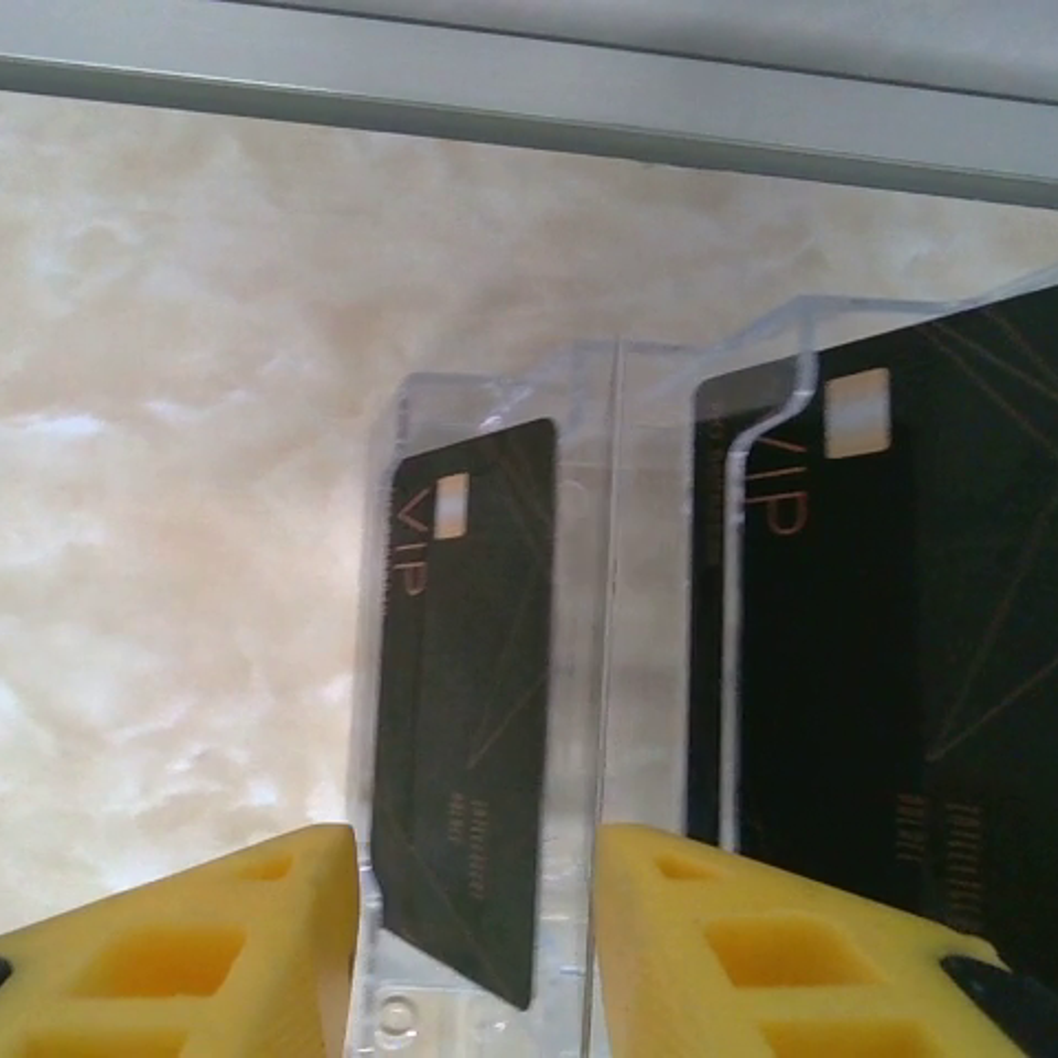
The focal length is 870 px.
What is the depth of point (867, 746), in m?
0.106
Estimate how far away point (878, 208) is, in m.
0.195
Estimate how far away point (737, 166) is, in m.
0.210
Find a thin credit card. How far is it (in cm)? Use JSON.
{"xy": [463, 660], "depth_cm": 14.2}
